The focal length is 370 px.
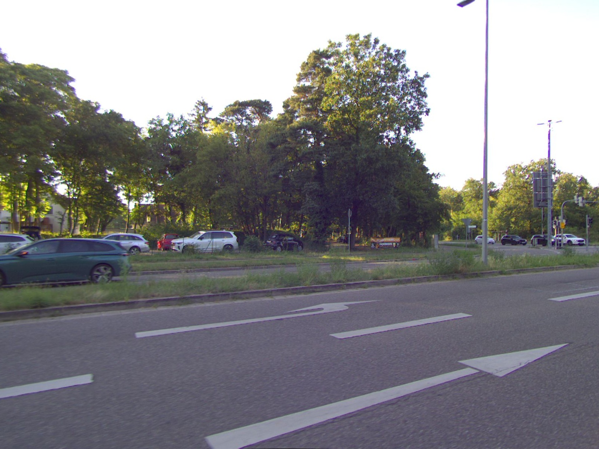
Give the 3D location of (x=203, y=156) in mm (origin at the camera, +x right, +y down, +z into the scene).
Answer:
(-8705, -5940, 33184)

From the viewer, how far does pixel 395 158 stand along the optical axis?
27.6 meters

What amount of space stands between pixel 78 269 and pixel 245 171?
75.3ft

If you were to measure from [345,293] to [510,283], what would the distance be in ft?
16.6

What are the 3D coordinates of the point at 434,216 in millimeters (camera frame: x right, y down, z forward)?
(13092, -777, 36268)

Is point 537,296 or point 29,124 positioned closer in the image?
point 537,296

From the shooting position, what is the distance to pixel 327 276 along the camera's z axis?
32.1 ft

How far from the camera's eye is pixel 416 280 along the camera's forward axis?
34.5ft

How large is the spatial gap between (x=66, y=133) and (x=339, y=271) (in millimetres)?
33127

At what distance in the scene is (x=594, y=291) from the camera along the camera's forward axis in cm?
898

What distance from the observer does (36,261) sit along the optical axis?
10315 mm

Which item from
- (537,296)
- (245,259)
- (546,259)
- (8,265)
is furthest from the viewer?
(245,259)

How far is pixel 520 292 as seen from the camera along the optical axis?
869 cm

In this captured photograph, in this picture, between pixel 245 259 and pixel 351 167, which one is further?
pixel 351 167

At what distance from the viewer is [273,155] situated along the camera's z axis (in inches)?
1235

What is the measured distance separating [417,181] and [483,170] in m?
30.6

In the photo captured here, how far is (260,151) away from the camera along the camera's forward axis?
3357 centimetres

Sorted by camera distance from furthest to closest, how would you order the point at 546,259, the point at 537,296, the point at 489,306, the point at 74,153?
the point at 74,153
the point at 546,259
the point at 537,296
the point at 489,306

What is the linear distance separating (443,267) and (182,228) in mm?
30921

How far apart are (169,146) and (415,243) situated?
89.8 feet

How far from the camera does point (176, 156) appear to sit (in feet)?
119

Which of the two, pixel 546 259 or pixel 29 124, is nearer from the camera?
pixel 546 259

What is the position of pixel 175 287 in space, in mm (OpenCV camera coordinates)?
(-2554, 1253, 7506)
